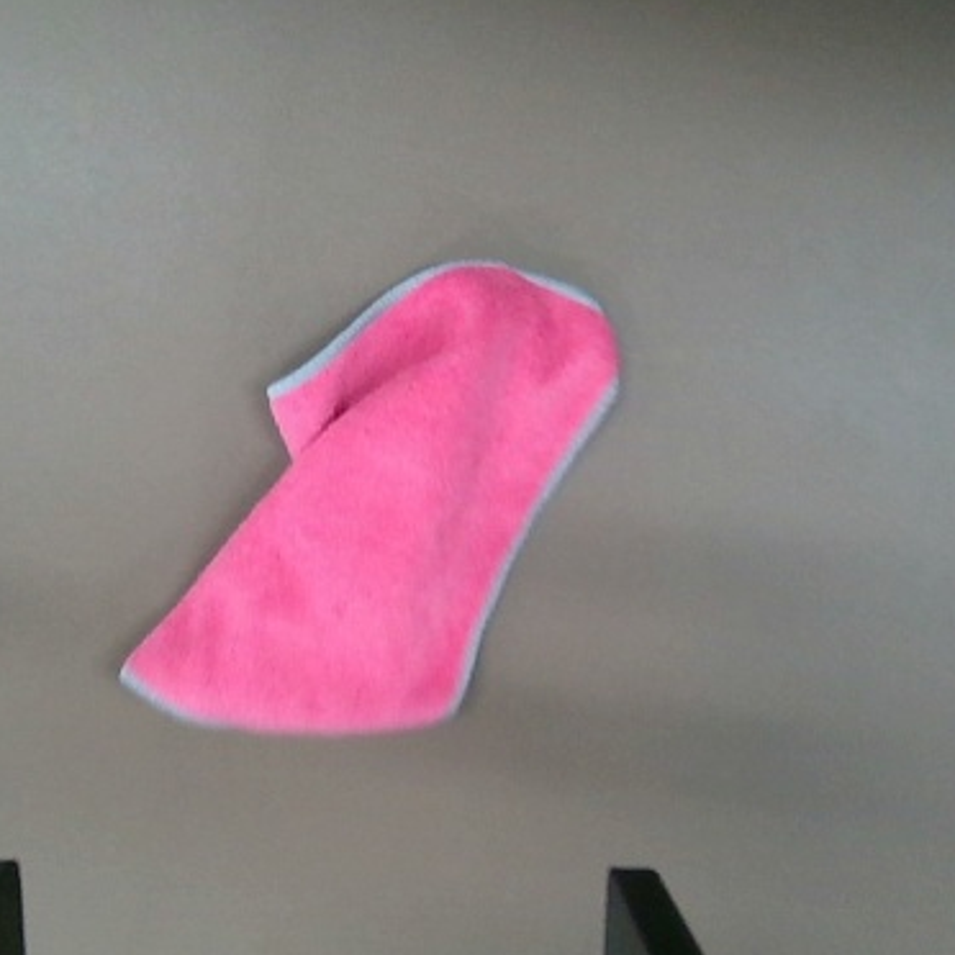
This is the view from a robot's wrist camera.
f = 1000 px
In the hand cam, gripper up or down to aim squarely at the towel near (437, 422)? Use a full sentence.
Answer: Seen from the hand camera, aiming at the towel calls for a shift up.
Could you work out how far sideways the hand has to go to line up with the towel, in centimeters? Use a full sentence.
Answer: With respect to the gripper tips, the lateral displacement of the towel is 3.3 cm right.
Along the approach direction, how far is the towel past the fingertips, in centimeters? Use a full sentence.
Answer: In the gripper's forward direction, the gap from the tips to the towel measures 25.4 cm.
